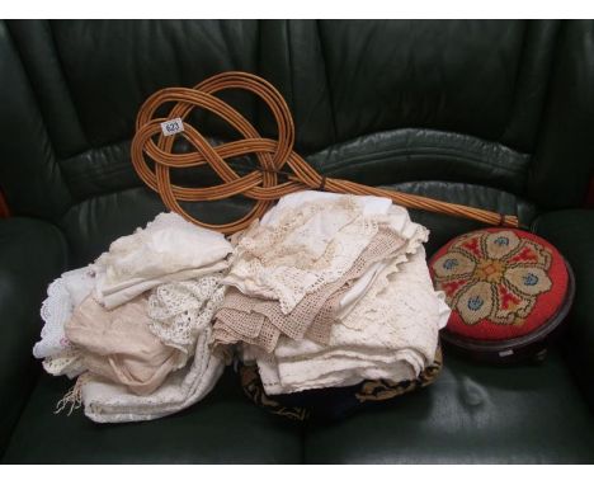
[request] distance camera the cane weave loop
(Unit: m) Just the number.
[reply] 1.55
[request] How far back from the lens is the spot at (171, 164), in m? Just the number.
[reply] 1.57
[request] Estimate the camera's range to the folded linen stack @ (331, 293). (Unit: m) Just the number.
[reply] 1.31
